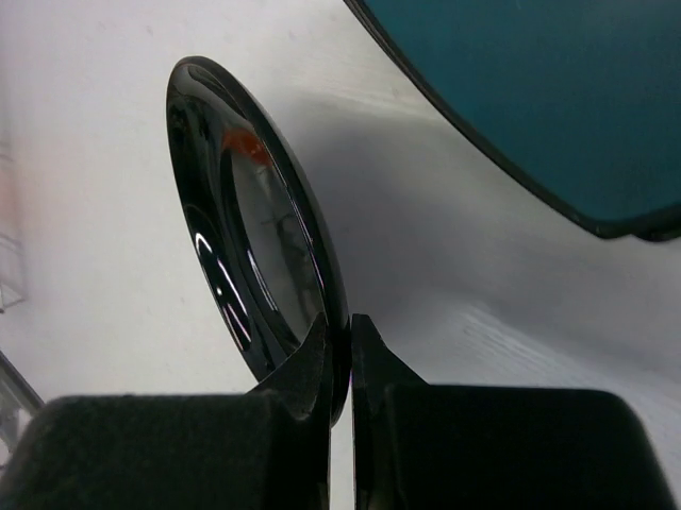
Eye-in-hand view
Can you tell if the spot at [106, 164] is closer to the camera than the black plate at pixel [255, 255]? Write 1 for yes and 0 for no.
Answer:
0
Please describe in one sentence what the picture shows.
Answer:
A gripper with two dark fingers holds a glossy black plate on its edge over a pale surface, with part of a teal object with a dark rim nearby.
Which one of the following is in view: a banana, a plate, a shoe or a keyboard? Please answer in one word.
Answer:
Plate
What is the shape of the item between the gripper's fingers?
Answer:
Round and shallow
